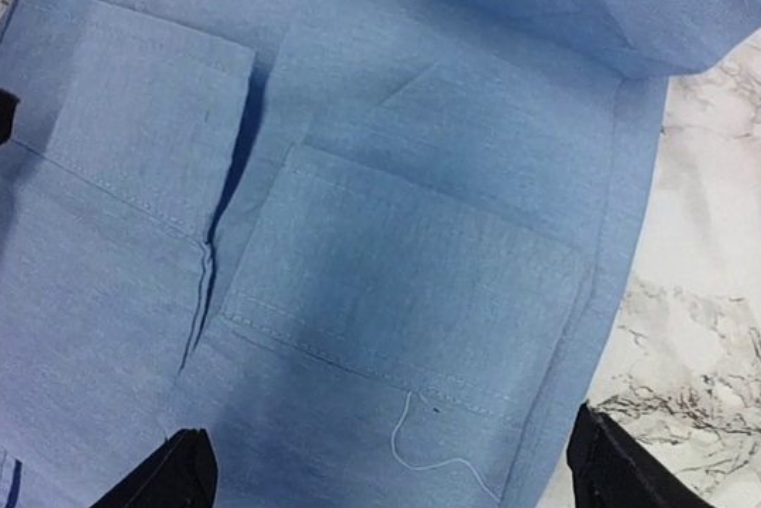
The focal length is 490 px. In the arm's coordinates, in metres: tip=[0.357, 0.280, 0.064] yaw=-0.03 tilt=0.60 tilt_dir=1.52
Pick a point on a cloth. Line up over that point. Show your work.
Cloth: at (309, 208)
Spot straight below the gripper: (379, 408)
Offset right in the image ≈ -0.020 m
Offset up in the image ≈ 0.059 m
Image right, in the arm's axes = (cos(yaw), sin(yaw)) = (cos(-0.03), sin(-0.03)) = (1.000, -0.030)
Image up, in the arm's axes = (-sin(yaw), cos(yaw)) = (0.030, 1.000)
Move = offset right × image right + offset up × image up = -0.020 × (1.000, -0.030) + 0.059 × (0.030, 1.000) = (-0.018, 0.060) m
Target = tip + move = (0.357, 0.280) + (-0.018, 0.060) = (0.339, 0.340) m
Length of the move = √((-0.018)² + 0.060²) = 0.063 m
Lined up to begin with (within 0.02 m)? 0.063 ≥ 0.02, so no
